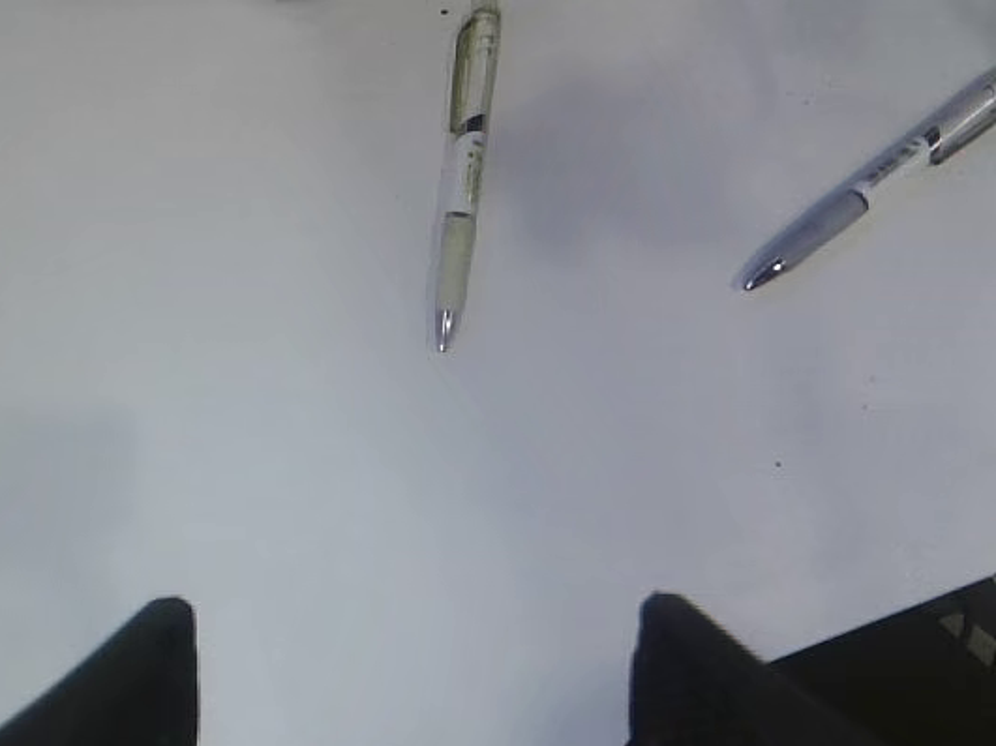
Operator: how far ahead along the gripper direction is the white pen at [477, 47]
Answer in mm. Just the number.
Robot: 295
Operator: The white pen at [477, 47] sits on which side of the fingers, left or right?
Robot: right
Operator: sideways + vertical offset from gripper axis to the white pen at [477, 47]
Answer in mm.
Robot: 28 to the right / 79 up
